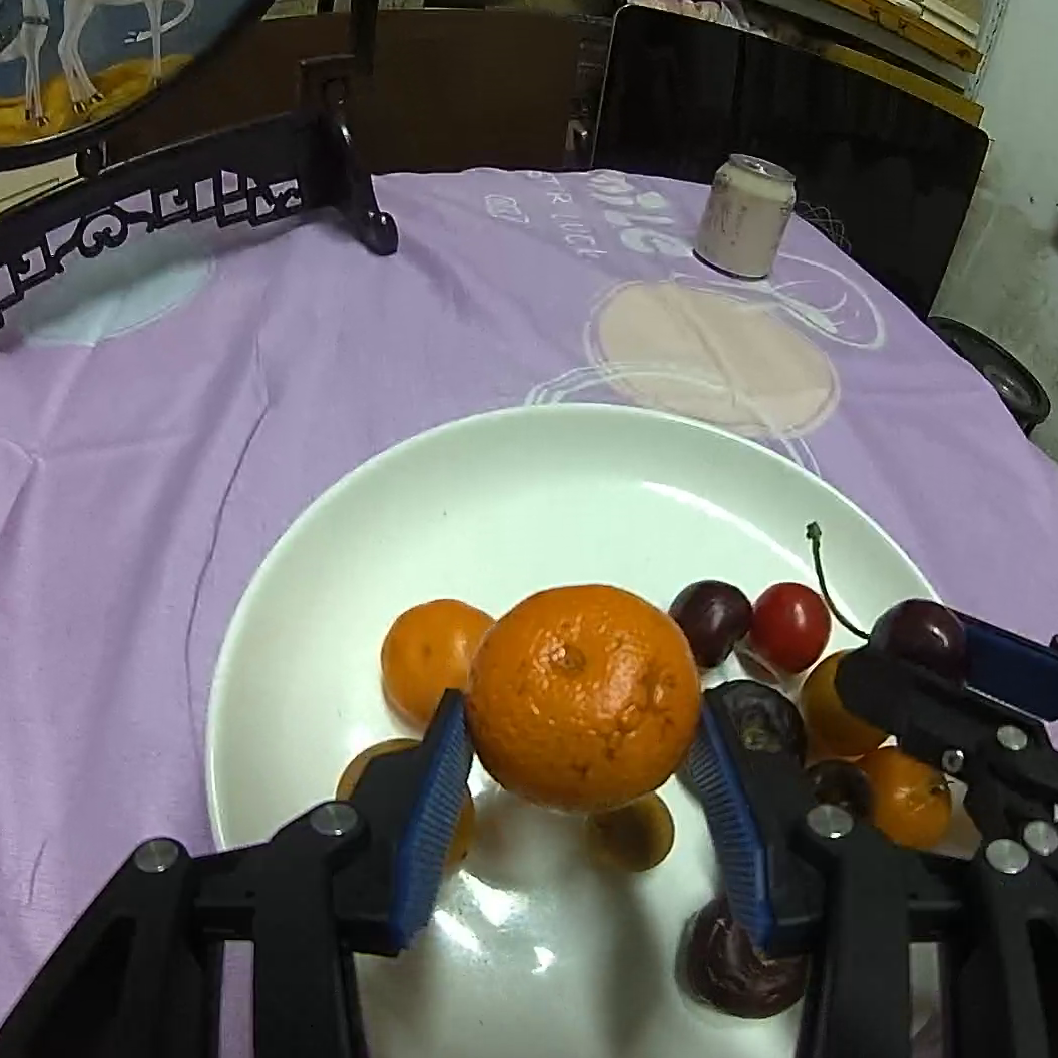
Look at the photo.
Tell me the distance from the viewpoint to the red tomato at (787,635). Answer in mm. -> Roughly 196 millimeters.
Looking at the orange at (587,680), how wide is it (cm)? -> Roughly 4.2 centimeters.
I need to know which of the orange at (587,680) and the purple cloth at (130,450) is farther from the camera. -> The purple cloth.
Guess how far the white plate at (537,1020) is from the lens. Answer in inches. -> Roughly 5.1 inches.
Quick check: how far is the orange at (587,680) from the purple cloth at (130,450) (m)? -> Roughly 0.259 meters.
